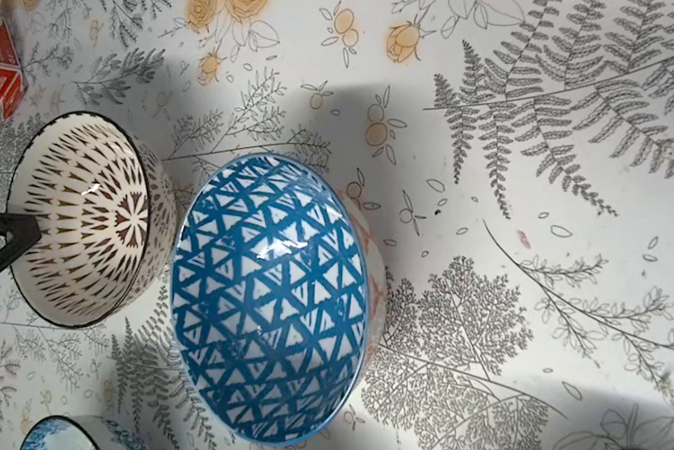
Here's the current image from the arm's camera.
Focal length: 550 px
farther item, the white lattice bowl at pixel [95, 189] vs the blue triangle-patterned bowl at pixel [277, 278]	the white lattice bowl
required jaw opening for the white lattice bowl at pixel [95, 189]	11.1cm
